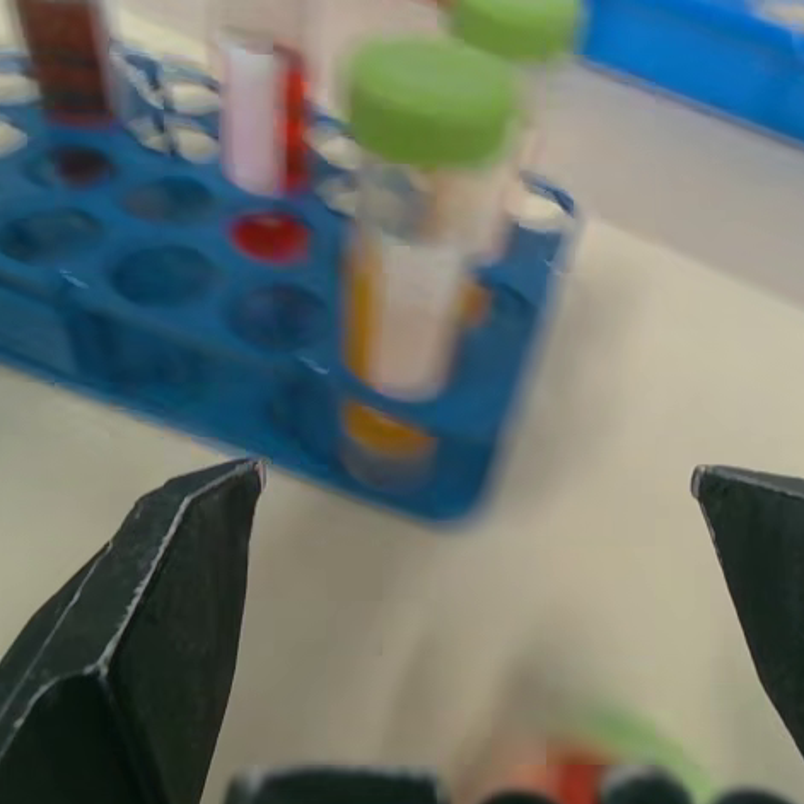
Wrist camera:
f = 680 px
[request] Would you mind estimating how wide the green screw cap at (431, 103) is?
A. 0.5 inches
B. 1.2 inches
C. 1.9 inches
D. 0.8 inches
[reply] B. 1.2 inches
